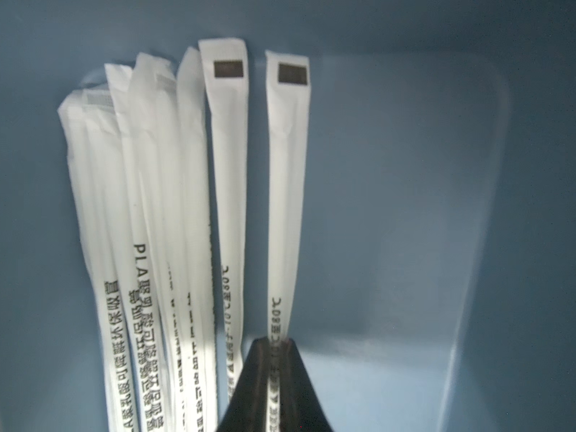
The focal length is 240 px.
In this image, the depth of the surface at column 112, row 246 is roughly ten centimetres.
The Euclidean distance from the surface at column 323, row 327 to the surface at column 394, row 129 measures eight centimetres.
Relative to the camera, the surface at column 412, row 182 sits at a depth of nine centimetres.
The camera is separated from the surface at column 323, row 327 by eleven centimetres.
